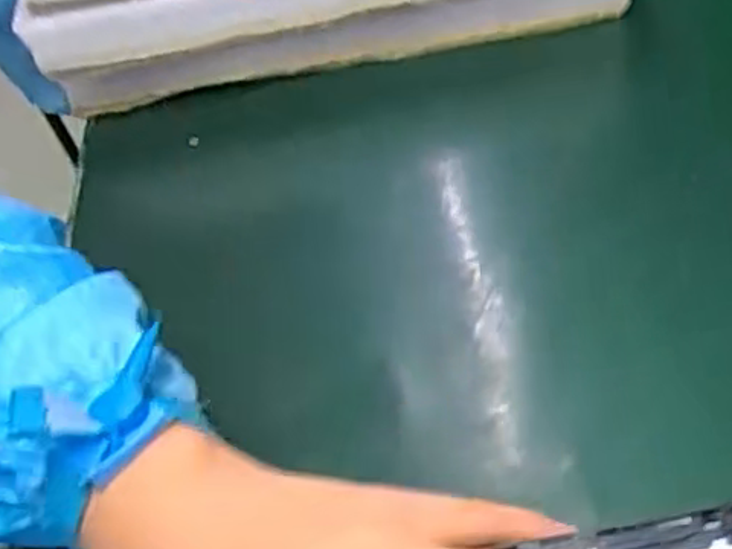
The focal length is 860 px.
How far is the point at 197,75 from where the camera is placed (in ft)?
1.780

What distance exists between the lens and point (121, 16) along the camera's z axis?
20.31 inches

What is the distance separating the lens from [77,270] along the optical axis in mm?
350

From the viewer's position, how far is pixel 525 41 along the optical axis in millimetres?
532

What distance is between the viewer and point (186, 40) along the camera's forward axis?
1.717 feet

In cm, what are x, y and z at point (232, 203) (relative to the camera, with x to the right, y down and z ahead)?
(-7.6, -4.4, 58.1)

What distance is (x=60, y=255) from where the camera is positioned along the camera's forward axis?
0.347 metres

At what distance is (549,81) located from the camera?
0.546m

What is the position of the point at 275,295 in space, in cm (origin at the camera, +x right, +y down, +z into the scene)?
(-5.2, 1.3, 58.7)

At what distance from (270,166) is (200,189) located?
4.4 centimetres

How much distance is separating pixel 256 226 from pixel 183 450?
296mm

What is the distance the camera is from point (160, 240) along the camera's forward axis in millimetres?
580

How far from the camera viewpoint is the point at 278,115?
562mm

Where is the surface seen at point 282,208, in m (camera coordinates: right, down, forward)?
(-0.046, -0.042, 0.580)

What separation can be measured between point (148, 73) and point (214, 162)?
6.4 cm

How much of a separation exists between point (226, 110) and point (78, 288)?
0.788 feet

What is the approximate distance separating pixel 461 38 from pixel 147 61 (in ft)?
0.577
